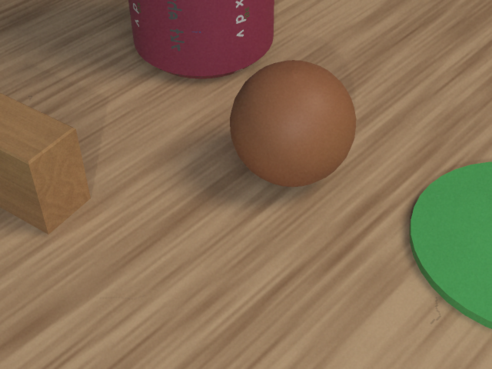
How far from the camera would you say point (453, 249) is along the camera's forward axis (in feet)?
0.988

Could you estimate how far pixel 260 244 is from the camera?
0.309 m

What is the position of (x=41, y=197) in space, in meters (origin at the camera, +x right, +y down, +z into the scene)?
(-0.082, 0.005, 0.300)

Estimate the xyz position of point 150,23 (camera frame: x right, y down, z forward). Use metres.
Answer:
(-0.048, -0.081, 0.374)

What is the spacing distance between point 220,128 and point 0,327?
14.1 centimetres

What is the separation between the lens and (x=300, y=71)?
30.5 centimetres

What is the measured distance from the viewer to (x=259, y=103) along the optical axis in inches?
11.85

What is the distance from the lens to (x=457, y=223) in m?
0.312

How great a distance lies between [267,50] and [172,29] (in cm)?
5.8

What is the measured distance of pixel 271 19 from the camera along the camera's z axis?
395 millimetres

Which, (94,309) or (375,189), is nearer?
(94,309)

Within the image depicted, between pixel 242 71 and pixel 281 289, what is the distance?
14.8 centimetres

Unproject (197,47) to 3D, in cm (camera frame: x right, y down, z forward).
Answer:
(-2.4, -6.9, 37.3)

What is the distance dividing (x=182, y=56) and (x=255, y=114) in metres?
0.093

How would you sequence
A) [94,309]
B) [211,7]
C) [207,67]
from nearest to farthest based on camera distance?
[94,309] < [211,7] < [207,67]

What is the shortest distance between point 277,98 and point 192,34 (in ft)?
0.294

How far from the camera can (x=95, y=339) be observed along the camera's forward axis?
27.6 cm

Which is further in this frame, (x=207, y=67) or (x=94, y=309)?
(x=207, y=67)

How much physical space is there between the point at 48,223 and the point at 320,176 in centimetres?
11.5

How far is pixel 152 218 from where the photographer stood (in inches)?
12.62

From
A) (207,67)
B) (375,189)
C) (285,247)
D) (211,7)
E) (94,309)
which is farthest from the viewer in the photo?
(207,67)

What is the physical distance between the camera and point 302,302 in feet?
0.944
